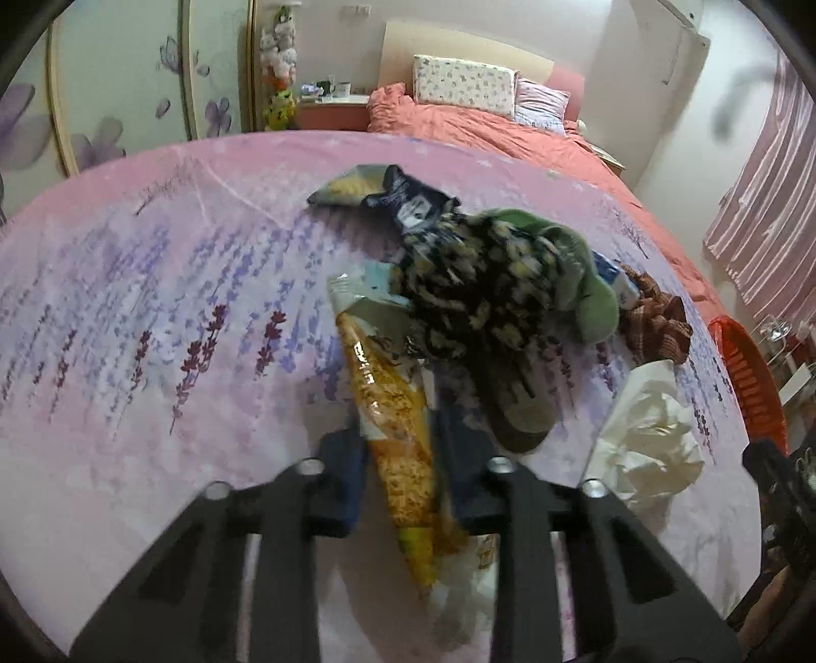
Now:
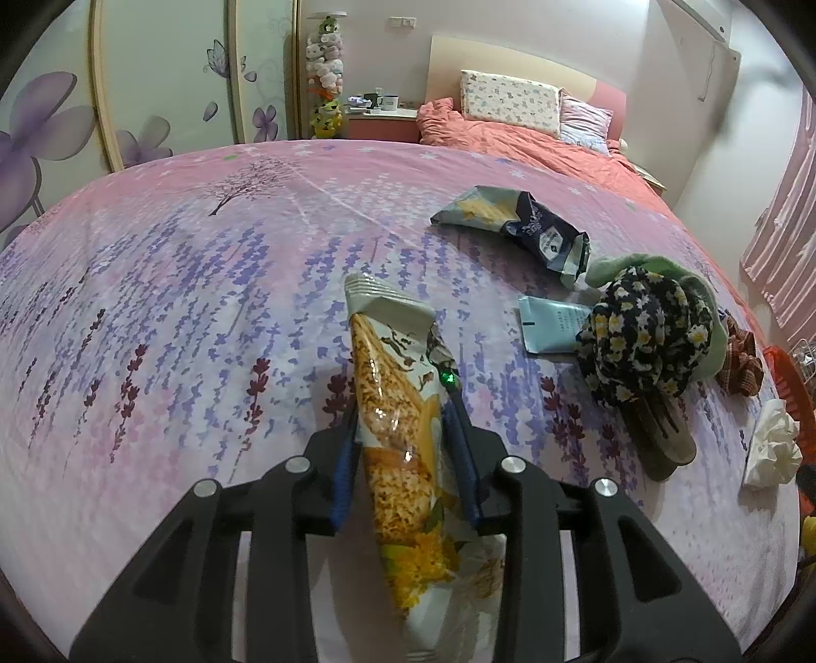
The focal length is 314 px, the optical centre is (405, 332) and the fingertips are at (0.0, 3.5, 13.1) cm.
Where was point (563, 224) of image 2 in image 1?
[432, 192]
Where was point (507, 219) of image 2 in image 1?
[370, 192]
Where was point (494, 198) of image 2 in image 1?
[367, 174]
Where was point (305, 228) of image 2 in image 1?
[201, 220]
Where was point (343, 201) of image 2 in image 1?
[237, 192]
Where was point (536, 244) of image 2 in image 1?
[394, 213]
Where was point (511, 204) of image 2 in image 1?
[379, 178]
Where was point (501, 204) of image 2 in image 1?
[371, 179]
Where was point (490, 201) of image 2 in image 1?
[363, 178]
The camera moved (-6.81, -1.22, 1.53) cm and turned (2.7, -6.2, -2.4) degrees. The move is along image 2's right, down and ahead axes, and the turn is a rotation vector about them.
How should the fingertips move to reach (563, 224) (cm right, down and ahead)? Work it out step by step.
In image 1: (432, 192)
Lens distortion: too large to triangulate
Depth by eye ≈ 19.4 cm
Right of the camera ≈ 11.3 cm
Down from the camera ≈ -7.7 cm
Offset = (right, down, depth) − fingertips = (11.3, -7.7, 19.4) − (0.0, 3.5, 13.1) = (11.3, -11.2, 6.3) cm
If I closed now, would that point be between the fingertips? no
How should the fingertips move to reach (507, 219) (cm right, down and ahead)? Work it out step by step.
In image 1: (370, 192)
Lens distortion: too large to triangulate
Depth by eye ≈ 19.9 cm
Right of the camera ≈ 7.0 cm
Down from the camera ≈ -7.8 cm
Offset = (right, down, depth) − fingertips = (7.0, -7.8, 19.9) − (0.0, 3.5, 13.1) = (7.0, -11.3, 6.8) cm
If I closed now, would that point be between the fingertips? no
